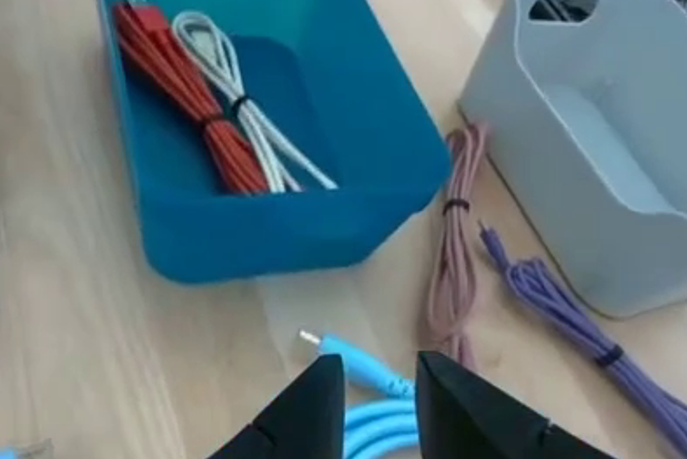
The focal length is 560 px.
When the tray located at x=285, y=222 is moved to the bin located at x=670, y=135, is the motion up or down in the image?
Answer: Up
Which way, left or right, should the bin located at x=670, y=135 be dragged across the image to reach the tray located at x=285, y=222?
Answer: Left
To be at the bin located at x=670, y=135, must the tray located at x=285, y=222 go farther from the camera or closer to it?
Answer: Farther
